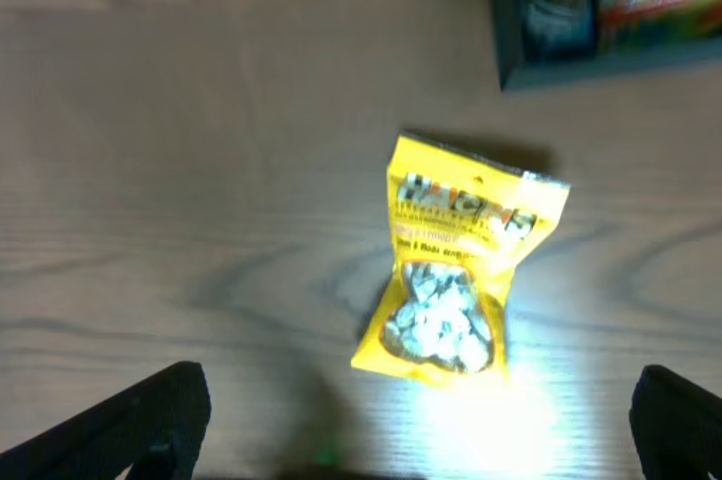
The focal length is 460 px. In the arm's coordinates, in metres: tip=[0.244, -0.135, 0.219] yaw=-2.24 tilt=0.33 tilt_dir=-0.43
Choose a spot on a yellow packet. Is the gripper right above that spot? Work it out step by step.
Yellow packet: pixel (476, 209)
Spot straight below the gripper: (438, 240)
Gap right in the picture ≈ 0.023 m
Gap up in the picture ≈ 0.018 m
Picture right, in the arm's axes = (cos(yaw), sin(yaw)) = (cos(-2.24), sin(-2.24)) = (-0.620, -0.784)
Picture up, in the arm's axes = (-sin(yaw), cos(yaw)) = (0.784, -0.620)
Move = gap right * picture right + gap up * picture up = 0.023 * (-0.620, -0.784) + 0.018 * (0.784, -0.620) = (0.000, -0.029) m
New position = tip + move = (0.244, -0.135) + (0.000, -0.029) = (0.244, -0.164) m
Length of the move = sqrt(0.000^2 + (-0.029)^2) = 0.029 m
Lined up (within 0.02 m)? 0.029 >= 0.02, so no
